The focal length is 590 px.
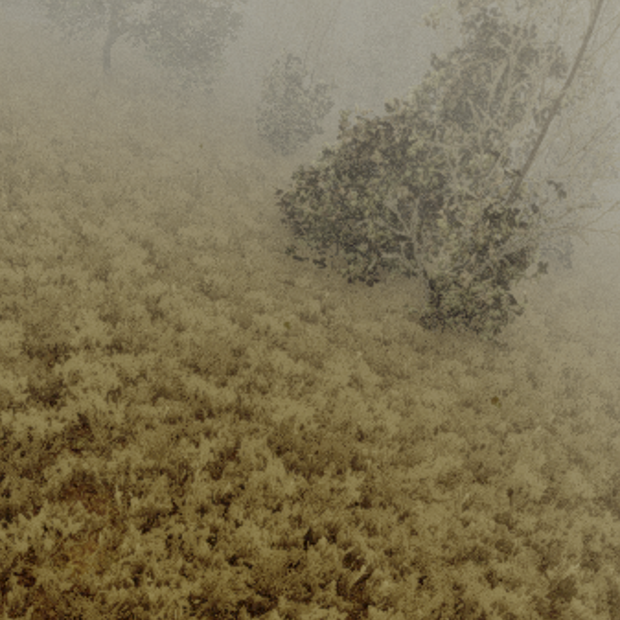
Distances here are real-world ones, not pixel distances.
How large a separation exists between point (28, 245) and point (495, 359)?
9.07 meters

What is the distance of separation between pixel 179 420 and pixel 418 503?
3.36 m

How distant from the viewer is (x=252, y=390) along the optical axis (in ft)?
29.4

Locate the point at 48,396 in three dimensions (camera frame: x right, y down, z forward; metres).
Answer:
(-3.25, 1.13, 7.47)

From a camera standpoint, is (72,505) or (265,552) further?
(72,505)

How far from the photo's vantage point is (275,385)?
352 inches

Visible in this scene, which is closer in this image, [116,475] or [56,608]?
[56,608]

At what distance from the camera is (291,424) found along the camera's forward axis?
25.5ft

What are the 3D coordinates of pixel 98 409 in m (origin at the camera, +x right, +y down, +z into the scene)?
(-2.43, 1.19, 6.83)

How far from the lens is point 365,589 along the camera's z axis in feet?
19.9

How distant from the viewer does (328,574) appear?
19.6 ft

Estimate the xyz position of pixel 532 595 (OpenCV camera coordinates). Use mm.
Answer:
(2593, 3311, 6253)

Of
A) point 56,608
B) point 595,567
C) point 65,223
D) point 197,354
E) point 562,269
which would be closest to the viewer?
point 56,608

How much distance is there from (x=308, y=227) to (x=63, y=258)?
21.1ft

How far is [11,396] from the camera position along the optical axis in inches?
275

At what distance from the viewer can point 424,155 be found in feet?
46.4

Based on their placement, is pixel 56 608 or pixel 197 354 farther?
pixel 197 354

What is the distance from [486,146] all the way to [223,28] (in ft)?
63.6

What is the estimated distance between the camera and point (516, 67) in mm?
12471

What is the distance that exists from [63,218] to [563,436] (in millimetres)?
10652

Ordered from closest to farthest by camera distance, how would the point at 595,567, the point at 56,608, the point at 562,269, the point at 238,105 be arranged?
the point at 56,608 < the point at 595,567 < the point at 562,269 < the point at 238,105

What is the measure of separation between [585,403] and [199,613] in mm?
9291

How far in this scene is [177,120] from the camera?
2207cm
